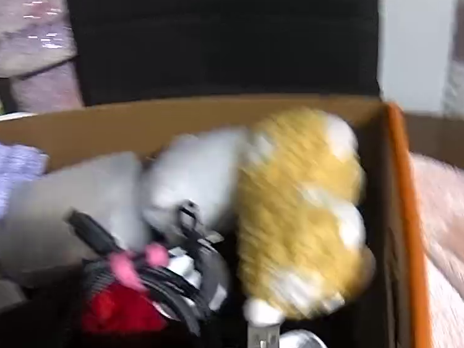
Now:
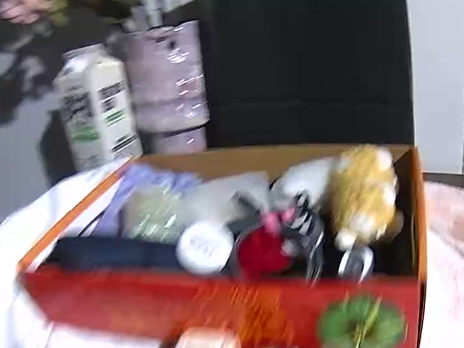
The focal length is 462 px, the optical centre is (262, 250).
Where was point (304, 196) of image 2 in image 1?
[191, 211]
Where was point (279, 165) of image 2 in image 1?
[162, 132]
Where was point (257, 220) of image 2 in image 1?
[105, 271]
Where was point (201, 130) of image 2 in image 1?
[68, 66]
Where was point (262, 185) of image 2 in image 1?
[127, 178]
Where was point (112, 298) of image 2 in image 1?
out of view
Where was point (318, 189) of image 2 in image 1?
[216, 196]
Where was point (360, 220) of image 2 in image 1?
[293, 278]
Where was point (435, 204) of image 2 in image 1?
[420, 193]
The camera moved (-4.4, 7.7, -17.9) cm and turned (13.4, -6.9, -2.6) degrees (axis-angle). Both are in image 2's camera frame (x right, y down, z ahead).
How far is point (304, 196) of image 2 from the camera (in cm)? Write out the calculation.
Match in image 1: (191, 211)
Lens distortion: small
Without the rotation = (191, 211) rotated by (-13.4, 6.9, 2.6) degrees = (246, 318)
Shift in y = 318 - 196 = 122 px
Pixels from centre = 318 - 250 = 68 px
Depth = (focal length * move down - pixels from centre * move ahead) / shift = (462 * 7.7 - 68 * (-17.9)) / 122 = (3557.4 - (-1217.2)) / 122 = 4774.6 / 122 = 39.1 cm
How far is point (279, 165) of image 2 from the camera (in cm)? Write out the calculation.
Match in image 1: (162, 132)
Lens distortion: too large to triangulate
Depth ≈ 46.5 cm
